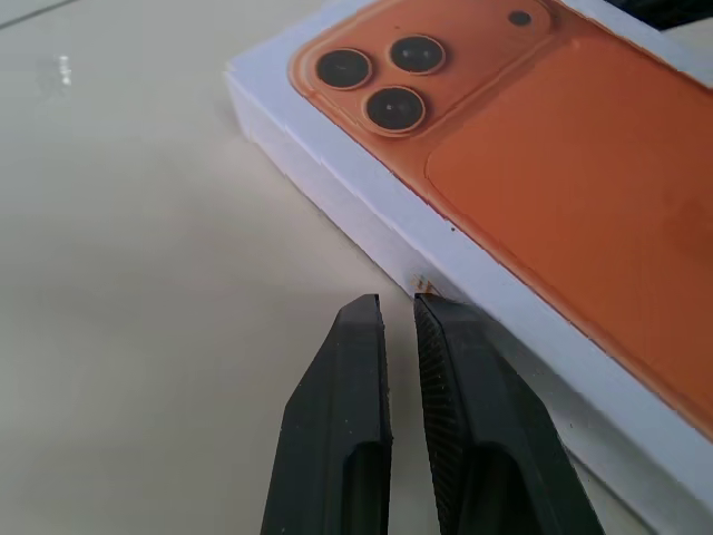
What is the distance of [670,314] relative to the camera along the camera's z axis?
0.084 m

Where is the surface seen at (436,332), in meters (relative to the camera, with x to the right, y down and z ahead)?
(0.013, 0.011, 0.074)

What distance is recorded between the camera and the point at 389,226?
93 mm

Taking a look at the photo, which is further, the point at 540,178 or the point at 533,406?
the point at 540,178

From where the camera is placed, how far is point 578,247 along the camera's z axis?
0.296ft

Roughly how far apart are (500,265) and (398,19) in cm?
7.7

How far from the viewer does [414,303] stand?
9.5 cm

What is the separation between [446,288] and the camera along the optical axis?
0.090 m

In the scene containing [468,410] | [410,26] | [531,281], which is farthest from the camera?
[410,26]

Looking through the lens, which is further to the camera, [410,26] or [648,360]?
[410,26]

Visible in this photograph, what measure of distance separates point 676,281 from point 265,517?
8.8 centimetres

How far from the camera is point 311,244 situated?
0.387 feet

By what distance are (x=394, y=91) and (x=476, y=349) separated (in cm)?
7.0

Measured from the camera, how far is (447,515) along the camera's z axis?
67 millimetres

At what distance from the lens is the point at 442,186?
97mm

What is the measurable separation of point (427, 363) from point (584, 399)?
0.093ft

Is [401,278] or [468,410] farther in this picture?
[401,278]

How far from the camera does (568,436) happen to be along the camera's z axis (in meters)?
0.089

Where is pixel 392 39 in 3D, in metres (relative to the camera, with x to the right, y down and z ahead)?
(0.009, -0.062, 0.117)

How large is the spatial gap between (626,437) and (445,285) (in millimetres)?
41

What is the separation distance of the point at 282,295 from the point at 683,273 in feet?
0.289

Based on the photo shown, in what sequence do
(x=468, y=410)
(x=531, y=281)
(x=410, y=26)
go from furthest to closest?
(x=410, y=26) → (x=531, y=281) → (x=468, y=410)

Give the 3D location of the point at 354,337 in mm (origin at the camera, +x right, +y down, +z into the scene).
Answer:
(0, 11, 73)
